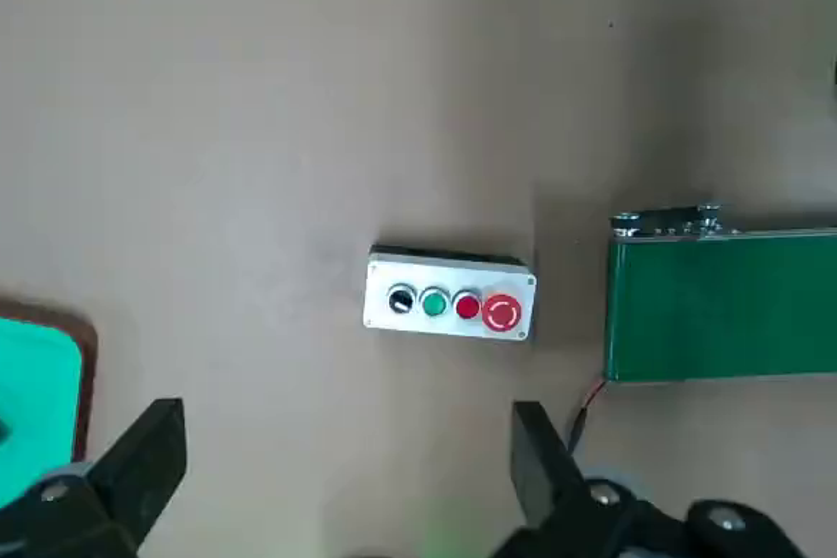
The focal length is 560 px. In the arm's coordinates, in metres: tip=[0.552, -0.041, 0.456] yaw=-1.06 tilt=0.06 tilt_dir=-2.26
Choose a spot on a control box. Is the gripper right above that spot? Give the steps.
Control box: at (449, 305)
Going straight down, the gripper lands at: (371, 198)
Error right in the image ~ 0.079 m
Error up in the image ~ -0.098 m
Image right, in the arm's axes = (cos(yaw), sin(yaw)) = (cos(-1.06), sin(-1.06)) = (0.489, -0.872)
Image up, in the arm's axes = (-sin(yaw), cos(yaw)) = (0.872, 0.489)
Move = error right * image right + error up * image up = 0.079 * (0.489, -0.872) + (-0.098) * (0.872, 0.489) = (-0.047, -0.117) m
Target = tip + move = (0.552, -0.041) + (-0.047, -0.117) = (0.505, -0.158) m
Distance to move = sqrt((-0.047)**2 + (-0.117)**2) = 0.126 m
Lined up (within 0.02 m)? 0.126 >= 0.02, so no
